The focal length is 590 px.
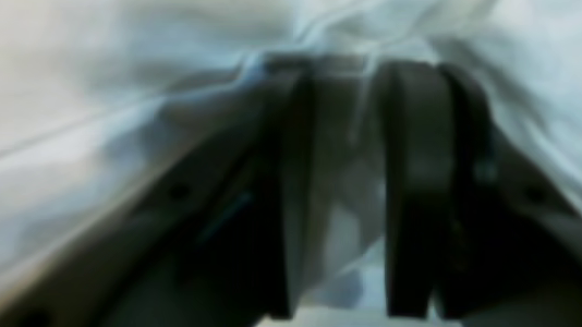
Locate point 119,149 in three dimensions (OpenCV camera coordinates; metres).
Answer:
(-0.033, -0.003, 0.122)

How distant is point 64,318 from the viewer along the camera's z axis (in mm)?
68

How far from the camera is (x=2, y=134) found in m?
0.118

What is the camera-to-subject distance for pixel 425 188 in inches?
3.48

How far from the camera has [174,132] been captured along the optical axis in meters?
0.118

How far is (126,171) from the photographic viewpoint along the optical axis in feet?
0.403

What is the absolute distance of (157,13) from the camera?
113mm

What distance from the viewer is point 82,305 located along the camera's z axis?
70 mm

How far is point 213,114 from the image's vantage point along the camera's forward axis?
11.8 centimetres

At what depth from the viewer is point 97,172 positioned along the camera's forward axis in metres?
0.122

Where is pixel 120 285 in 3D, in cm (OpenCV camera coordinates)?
(-1.9, 1.4, 7.2)

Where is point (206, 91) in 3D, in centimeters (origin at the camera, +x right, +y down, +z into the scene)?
(-1.6, -1.4, 11.7)
